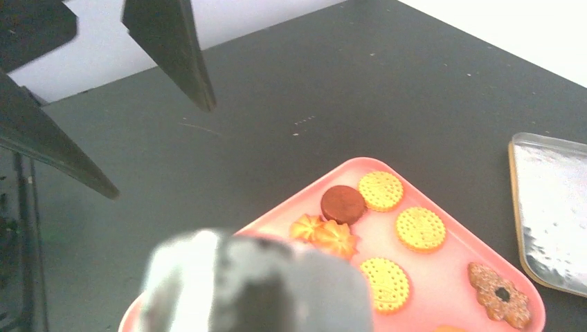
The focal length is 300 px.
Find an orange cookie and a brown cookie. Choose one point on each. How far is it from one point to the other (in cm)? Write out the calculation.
Orange cookie: at (302, 228), depth ≈ 29.3 cm
Brown cookie: at (343, 200), depth ≈ 30.4 cm
Gap across the image ≈ 4.9 cm
Depth gap = 30.4 - 29.3 = 1.1 cm
Straight-line distance = √(gap across the image² + depth gap²) = √(4.9² + 1.1²) = 5.0 cm
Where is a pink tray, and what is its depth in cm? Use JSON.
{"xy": [441, 304], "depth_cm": 25.3}
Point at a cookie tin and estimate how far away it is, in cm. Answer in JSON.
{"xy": [547, 158], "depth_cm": 34.4}
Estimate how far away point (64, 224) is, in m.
0.325
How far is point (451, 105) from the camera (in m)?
0.418
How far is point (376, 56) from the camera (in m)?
0.503
